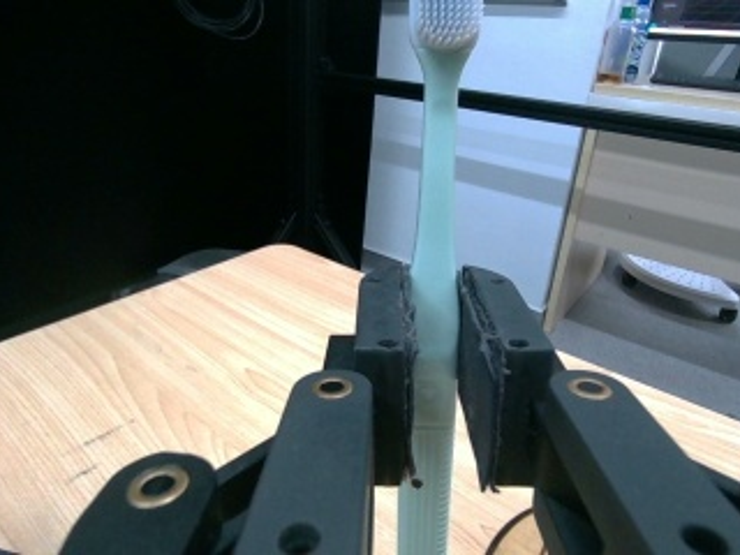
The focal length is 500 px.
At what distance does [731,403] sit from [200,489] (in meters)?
1.617

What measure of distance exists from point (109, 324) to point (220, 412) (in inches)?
6.06

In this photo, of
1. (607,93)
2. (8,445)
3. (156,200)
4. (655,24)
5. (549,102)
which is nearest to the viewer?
(8,445)

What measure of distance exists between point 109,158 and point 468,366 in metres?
1.288

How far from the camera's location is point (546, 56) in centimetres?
121.9

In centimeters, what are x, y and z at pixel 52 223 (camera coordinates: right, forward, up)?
(-71.0, 114.6, 12.2)

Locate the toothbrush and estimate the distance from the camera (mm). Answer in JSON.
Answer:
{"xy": [435, 209], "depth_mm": 98}

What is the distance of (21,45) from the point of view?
0.989m

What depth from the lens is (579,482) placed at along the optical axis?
0.060m

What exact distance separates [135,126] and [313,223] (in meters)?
0.578

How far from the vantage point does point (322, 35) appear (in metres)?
1.371

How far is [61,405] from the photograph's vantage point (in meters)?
0.332

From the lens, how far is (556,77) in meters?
1.223

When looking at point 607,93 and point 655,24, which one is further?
point 655,24

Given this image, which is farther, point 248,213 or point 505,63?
point 248,213

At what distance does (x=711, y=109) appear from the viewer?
1.055m

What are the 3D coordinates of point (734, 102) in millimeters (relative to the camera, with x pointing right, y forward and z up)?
(800, 1065, 384)

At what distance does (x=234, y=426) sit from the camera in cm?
31.7
